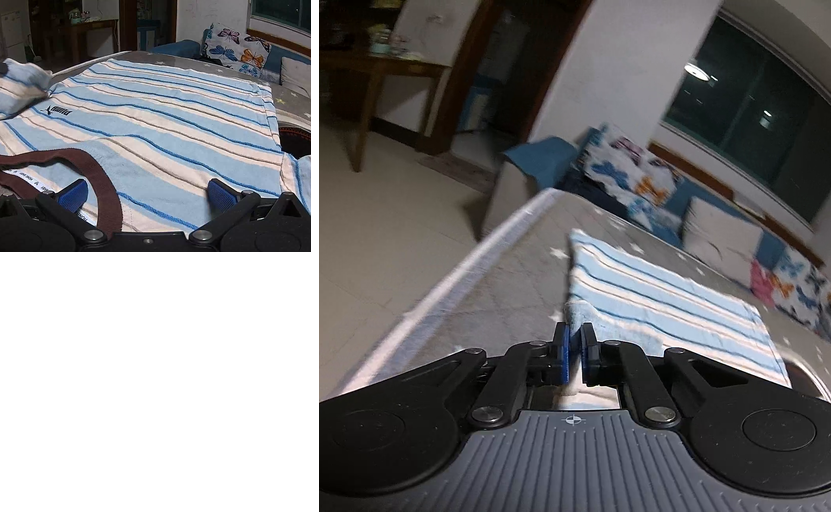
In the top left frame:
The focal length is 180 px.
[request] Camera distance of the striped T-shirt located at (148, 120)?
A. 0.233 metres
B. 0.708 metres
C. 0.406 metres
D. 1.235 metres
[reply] A. 0.233 metres
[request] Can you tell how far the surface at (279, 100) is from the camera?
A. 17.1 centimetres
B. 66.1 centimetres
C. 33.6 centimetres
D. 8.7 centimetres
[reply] C. 33.6 centimetres
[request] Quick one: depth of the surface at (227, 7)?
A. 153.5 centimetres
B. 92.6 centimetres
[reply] A. 153.5 centimetres
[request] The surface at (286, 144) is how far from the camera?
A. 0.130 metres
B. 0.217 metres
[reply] B. 0.217 metres
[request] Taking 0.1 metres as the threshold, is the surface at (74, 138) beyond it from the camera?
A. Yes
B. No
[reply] A. Yes
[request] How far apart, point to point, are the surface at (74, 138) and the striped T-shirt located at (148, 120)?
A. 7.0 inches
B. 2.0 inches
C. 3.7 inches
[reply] C. 3.7 inches
